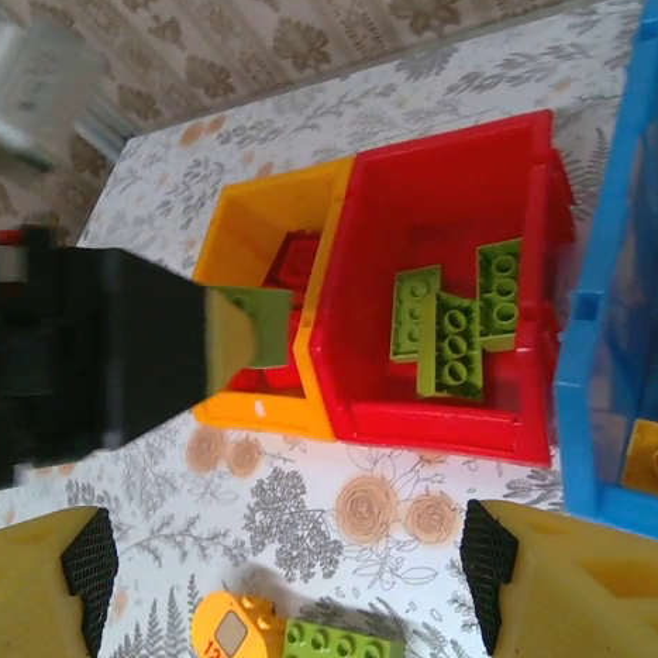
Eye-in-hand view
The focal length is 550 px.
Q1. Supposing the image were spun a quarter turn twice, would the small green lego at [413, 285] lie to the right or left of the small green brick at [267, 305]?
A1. Left.

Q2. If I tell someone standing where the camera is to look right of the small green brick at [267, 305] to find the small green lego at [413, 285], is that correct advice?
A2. Yes.

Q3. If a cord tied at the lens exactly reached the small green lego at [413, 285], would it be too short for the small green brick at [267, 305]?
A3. No.

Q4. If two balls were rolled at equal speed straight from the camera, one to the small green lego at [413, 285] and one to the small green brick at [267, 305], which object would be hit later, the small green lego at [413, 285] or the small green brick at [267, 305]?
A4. The small green lego.

